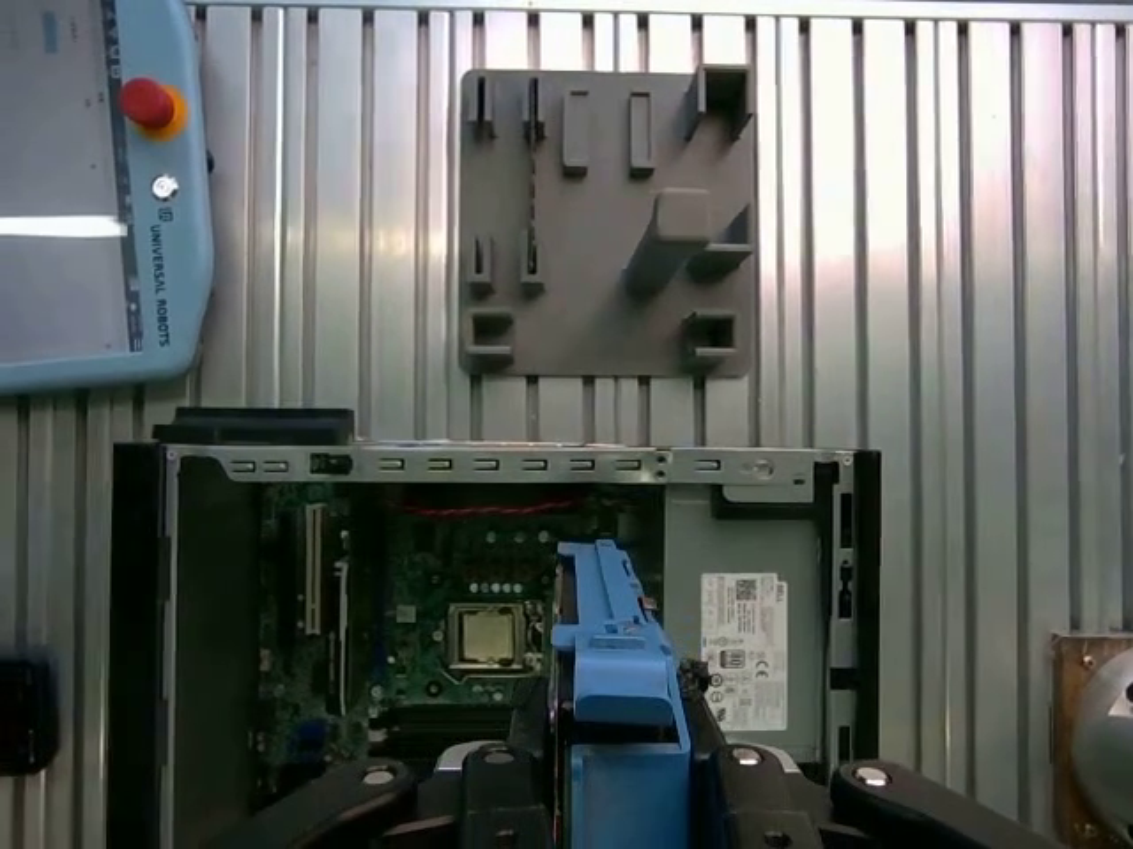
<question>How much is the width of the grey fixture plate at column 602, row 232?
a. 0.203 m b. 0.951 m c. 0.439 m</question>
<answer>a</answer>
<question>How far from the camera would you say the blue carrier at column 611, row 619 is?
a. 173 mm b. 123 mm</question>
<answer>a</answer>
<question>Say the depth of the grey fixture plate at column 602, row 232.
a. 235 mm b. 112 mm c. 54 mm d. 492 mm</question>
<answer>d</answer>
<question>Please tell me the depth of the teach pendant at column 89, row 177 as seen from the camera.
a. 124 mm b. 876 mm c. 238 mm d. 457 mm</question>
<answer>d</answer>
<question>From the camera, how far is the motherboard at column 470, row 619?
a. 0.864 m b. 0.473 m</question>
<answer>b</answer>
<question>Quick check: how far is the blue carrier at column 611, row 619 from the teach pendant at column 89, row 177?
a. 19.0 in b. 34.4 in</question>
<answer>a</answer>
